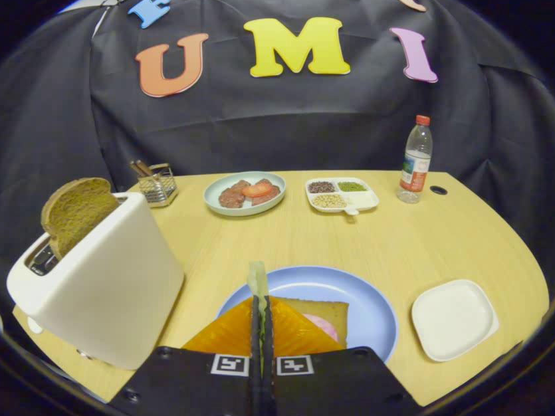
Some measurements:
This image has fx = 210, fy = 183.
What depth would a depth sensor at the camera report for the point at (446, 232)?
A) 34.4 cm B) 55.8 cm C) 21.1 cm

A)

What is the depth value of the point at (407, 147)?
A) 21.0 cm B) 40.7 cm C) 10.8 cm

B)

Give me the direct distance from the point at (169, 267) to the point at (407, 147).
A) 98.6 cm B) 182.6 cm C) 53.2 cm

C)

Depth reading at the point at (169, 267)?
A) 113.2 cm B) 52.7 cm C) 11.4 cm D) 24.5 cm

D)

Is the point at (235, 207) nearer than 80 cm to the camera or not?
A) Yes B) No

A)

In this picture, how far from the camera is the point at (425, 264)?
A) 46.3 cm B) 28.0 cm

B)

How far away does the point at (244, 268) sit from the point where this was shot?
A) 129.3 cm B) 64.0 cm C) 31.6 cm D) 15.7 cm

C)

